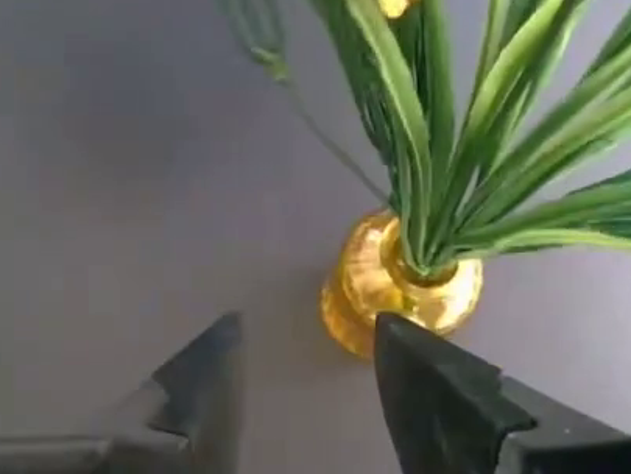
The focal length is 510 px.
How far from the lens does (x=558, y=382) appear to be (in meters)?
0.283

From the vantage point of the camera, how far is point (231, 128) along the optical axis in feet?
1.035

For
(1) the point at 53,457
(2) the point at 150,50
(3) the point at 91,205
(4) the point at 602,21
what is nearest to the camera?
(1) the point at 53,457

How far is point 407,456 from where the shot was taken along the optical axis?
89 mm

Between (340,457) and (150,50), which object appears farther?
(150,50)

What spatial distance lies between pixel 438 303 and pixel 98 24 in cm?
29.1

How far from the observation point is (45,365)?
10.25 inches

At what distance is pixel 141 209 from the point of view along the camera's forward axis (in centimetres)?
29.3

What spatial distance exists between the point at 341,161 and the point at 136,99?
0.137m

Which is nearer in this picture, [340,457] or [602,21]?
[340,457]

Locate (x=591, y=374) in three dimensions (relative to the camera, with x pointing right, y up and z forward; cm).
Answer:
(15.0, -7.5, 28.7)

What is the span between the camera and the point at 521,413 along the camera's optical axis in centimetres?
6.6

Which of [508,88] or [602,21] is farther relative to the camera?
[602,21]

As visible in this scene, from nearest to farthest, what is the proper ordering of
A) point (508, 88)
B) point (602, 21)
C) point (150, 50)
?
point (508, 88) < point (150, 50) < point (602, 21)

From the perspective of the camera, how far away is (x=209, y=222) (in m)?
0.295

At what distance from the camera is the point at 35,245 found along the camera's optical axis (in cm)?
28.1

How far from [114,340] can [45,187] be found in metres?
0.104

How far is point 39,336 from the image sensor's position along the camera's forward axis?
0.265 metres

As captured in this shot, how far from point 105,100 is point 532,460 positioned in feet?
1.058

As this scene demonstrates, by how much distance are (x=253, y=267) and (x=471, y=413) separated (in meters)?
0.227

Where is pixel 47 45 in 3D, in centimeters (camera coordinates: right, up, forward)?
(-17.9, 12.7, 32.5)

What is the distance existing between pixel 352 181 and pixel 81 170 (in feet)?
0.540

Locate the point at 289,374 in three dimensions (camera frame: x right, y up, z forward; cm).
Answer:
(-1.5, -7.4, 27.0)
